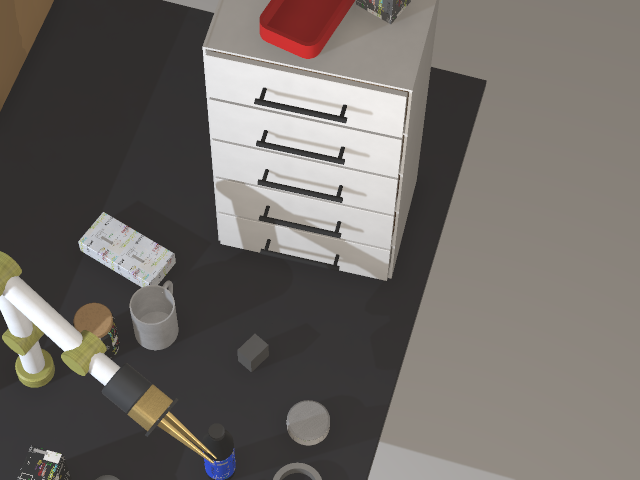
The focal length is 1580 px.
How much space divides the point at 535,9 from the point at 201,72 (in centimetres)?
157.6

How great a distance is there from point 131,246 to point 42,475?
0.56 meters

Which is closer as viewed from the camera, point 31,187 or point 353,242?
point 353,242

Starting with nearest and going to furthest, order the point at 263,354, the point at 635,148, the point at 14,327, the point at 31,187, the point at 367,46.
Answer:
the point at 367,46 < the point at 14,327 < the point at 263,354 < the point at 31,187 < the point at 635,148

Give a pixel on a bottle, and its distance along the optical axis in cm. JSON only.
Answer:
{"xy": [221, 452], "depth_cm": 294.2}

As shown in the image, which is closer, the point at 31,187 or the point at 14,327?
the point at 14,327

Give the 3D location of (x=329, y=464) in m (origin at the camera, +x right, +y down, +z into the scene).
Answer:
(0.019, 0.438, 3.083)

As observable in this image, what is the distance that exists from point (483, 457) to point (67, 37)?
149.9cm

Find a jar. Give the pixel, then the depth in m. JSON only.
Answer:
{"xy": [99, 325], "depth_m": 3.096}

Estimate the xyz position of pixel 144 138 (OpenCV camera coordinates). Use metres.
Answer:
(-0.384, -0.222, 3.457)

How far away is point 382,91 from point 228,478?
0.84 m

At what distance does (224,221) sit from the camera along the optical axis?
10.605ft

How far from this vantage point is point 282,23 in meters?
2.77

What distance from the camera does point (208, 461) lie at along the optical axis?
9.783 ft

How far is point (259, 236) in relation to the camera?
10.664 ft

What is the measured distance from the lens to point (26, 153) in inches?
135.15

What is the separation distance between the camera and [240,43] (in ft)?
9.03

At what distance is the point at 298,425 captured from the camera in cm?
308.5

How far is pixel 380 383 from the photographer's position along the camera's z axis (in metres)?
3.17
